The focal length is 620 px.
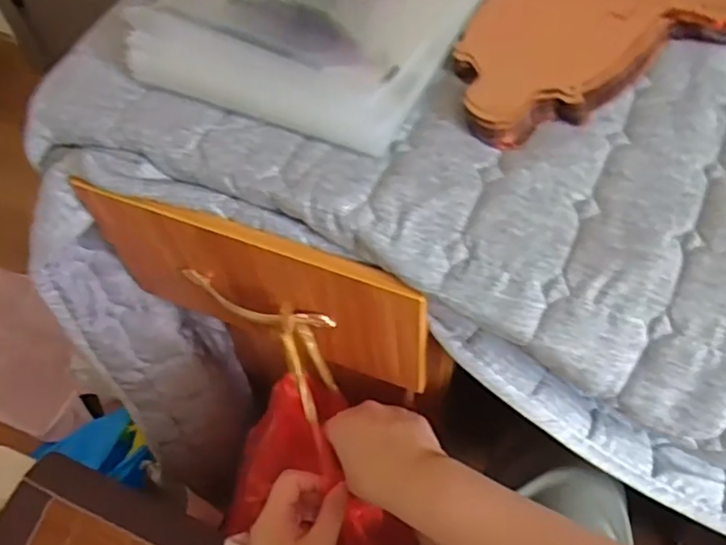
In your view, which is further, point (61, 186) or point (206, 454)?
point (206, 454)

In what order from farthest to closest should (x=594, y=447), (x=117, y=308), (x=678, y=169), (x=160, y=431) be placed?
(x=160, y=431)
(x=117, y=308)
(x=594, y=447)
(x=678, y=169)

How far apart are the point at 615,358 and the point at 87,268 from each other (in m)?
0.475

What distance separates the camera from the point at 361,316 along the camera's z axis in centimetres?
47.4

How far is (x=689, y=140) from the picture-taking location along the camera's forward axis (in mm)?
433

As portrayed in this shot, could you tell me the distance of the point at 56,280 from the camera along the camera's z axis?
0.581 m

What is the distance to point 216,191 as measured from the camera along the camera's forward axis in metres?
0.460

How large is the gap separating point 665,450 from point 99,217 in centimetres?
50.0

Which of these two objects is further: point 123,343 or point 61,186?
point 123,343

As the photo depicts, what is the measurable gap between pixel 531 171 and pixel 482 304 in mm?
95

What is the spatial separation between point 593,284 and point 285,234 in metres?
0.211

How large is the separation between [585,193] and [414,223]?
0.373ft

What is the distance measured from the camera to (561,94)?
44.4cm

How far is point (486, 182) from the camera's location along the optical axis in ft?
1.387

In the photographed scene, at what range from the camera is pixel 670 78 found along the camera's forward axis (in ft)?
1.532

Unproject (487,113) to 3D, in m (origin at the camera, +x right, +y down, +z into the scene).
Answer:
(0.086, -0.105, 0.442)

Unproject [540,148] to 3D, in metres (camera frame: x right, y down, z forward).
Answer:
(0.119, -0.080, 0.430)

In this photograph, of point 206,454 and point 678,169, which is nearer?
point 678,169

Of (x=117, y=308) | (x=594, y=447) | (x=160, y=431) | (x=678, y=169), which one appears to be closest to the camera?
(x=678, y=169)

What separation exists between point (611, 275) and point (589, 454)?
0.535 ft

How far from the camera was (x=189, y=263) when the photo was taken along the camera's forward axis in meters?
0.530

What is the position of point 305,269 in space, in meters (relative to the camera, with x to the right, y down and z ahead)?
(-0.041, 0.000, 0.461)

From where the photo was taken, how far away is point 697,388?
0.366m
